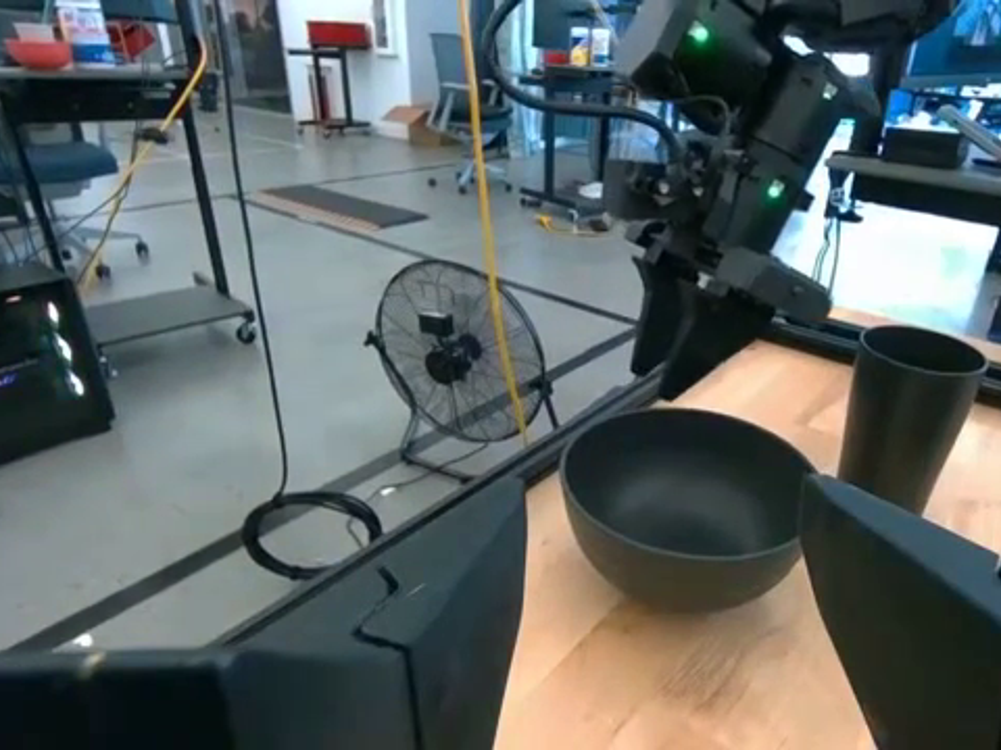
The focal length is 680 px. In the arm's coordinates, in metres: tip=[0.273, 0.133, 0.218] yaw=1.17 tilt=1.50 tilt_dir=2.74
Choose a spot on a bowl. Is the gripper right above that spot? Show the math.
Bowl: at (680, 478)
Spot straight below the gripper: below the image
Error right in the image ≈ 0.057 m
Error up in the image ≈ 0.294 m
Image right, in the arm's axes = (cos(yaw), sin(yaw)) = (cos(1.17), sin(1.17)) = (0.390, 0.921)
Image up, in the arm's axes = (-sin(yaw), cos(yaw)) = (-0.921, 0.390)
Move = error right × image right + error up × image up = 0.057 × (0.390, 0.921) + 0.294 × (-0.921, 0.390) = (-0.249, 0.167) m
Goal = tip + move = (0.273, 0.133) + (-0.249, 0.167) = (0.024, 0.300) m
Length of the move = √((-0.249)² + 0.167²) = 0.300 m
Lined up (within 0.02 m)? 0.300 ≥ 0.02, so no
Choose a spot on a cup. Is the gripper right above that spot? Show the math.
Cup: at (893, 471)
Spot straight below the gripper: below the image
Error right in the image ≈ 0.193 m
Error up in the image ≈ 0.286 m
Image right, in the arm's axes = (cos(yaw), sin(yaw)) = (cos(1.17), sin(1.17)) = (0.390, 0.921)
Image up, in the arm's axes = (-sin(yaw), cos(yaw)) = (-0.921, 0.390)
Move = error right × image right + error up × image up = 0.193 × (0.390, 0.921) + 0.286 × (-0.921, 0.390) = (-0.188, 0.289) m
Goal = tip + move = (0.273, 0.133) + (-0.188, 0.289) = (0.085, 0.422) m
Length of the move = √((-0.188)² + 0.289²) = 0.345 m
Lined up (within 0.02 m)? 0.345 ≥ 0.02, so no
